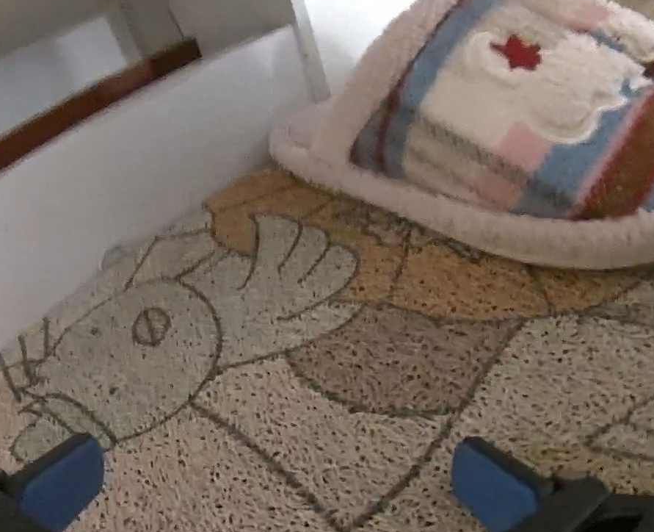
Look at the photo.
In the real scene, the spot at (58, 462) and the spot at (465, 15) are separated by 23.5 centimeters, point to point.
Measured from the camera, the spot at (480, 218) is 22.2 centimeters away.
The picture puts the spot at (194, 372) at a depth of 21.7 centimeters.
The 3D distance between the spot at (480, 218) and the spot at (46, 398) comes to 20.7 centimeters.
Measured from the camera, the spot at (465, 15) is 22.7 centimeters away.
